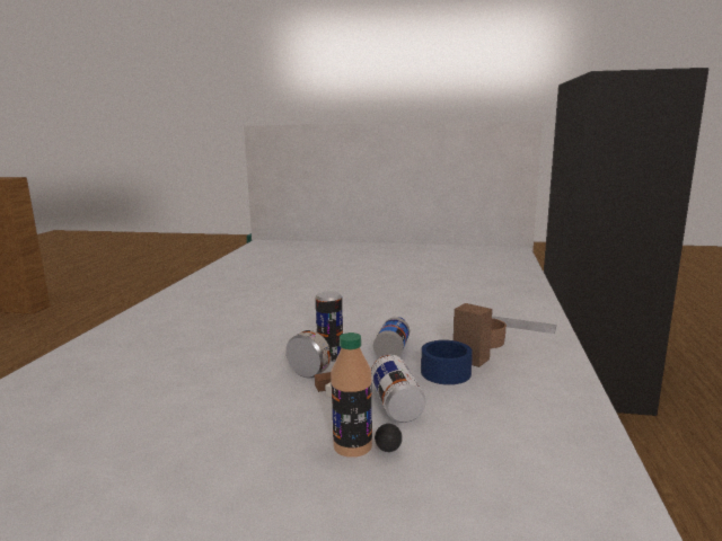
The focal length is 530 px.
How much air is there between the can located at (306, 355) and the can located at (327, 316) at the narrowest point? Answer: About 41 millimeters
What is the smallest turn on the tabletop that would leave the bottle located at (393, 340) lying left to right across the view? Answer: About 76 deg
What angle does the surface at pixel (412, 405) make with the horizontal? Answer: About 90 deg
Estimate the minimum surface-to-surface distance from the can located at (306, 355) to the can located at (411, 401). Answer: About 90 millimeters
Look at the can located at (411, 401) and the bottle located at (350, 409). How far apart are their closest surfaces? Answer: About 45 millimeters
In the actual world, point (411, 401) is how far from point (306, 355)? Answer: About 236 millimeters
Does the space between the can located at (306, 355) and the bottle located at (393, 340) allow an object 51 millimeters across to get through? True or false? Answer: True
